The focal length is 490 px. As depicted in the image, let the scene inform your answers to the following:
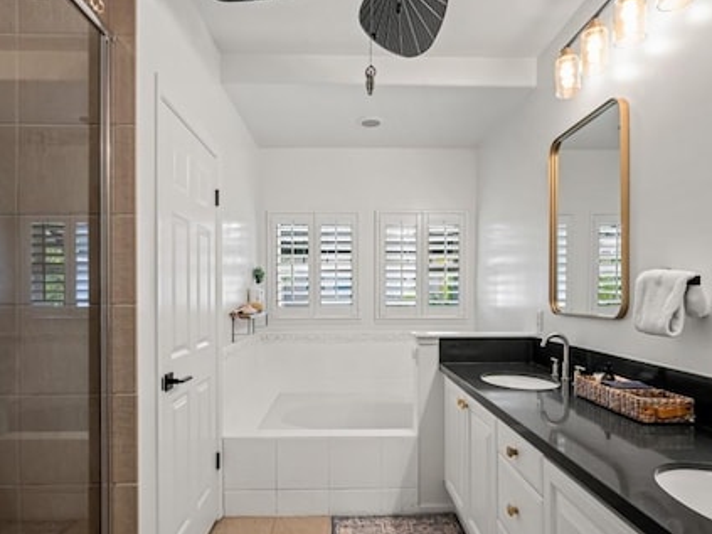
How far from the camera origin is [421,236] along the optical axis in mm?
4265

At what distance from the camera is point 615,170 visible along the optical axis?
6.83 ft

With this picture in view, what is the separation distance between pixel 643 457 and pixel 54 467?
5.48 feet

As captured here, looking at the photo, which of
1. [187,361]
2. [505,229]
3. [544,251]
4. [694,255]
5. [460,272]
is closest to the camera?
[694,255]

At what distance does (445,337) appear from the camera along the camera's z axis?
8.97 feet

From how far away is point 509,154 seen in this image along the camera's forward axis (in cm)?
345

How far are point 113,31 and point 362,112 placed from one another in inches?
75.4

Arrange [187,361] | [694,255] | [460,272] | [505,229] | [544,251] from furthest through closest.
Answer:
[460,272], [505,229], [544,251], [187,361], [694,255]

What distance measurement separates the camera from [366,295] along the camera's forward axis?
4.21 m

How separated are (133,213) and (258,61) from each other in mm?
1594

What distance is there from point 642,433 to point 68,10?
2136mm

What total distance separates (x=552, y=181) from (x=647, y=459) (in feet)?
5.97

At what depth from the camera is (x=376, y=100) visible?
10.4 ft

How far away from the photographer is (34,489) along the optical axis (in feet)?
4.55

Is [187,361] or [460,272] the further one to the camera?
[460,272]

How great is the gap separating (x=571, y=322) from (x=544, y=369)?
12.3 inches

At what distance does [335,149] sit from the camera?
424cm

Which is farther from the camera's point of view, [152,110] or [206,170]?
[206,170]

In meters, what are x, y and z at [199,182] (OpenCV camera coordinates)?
(-0.76, -0.40, 2.36)

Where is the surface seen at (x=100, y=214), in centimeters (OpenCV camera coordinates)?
(-87, -17, 165)

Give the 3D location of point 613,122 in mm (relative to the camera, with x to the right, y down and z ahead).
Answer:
(1086, -604, 2121)

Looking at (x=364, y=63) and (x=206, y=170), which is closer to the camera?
(x=206, y=170)

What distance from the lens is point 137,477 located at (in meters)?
1.62
